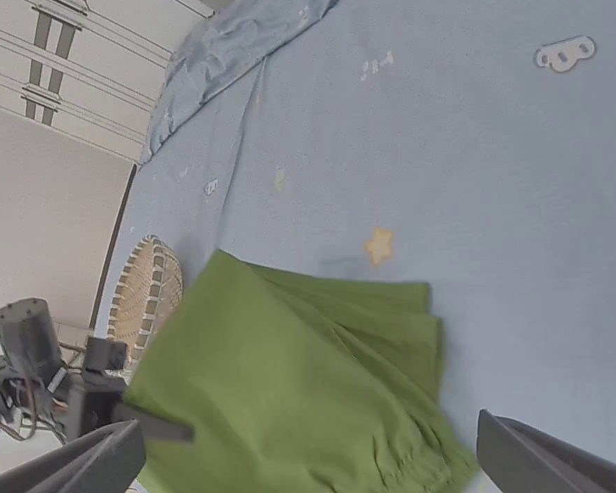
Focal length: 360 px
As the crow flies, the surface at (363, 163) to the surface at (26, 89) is 2.27 m.
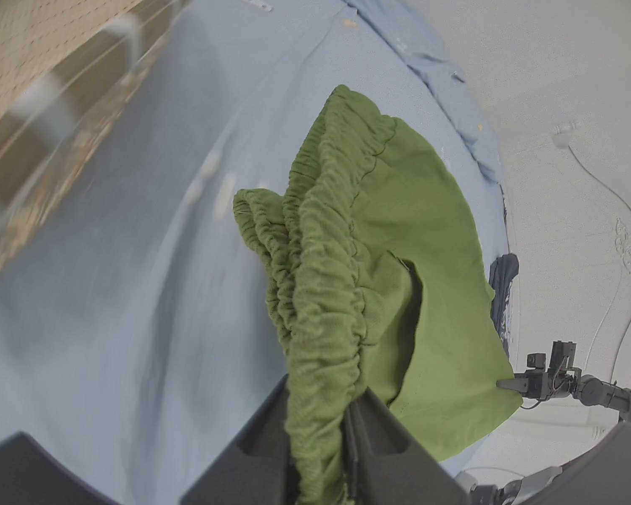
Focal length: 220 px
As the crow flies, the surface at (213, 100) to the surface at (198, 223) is 0.09 m.
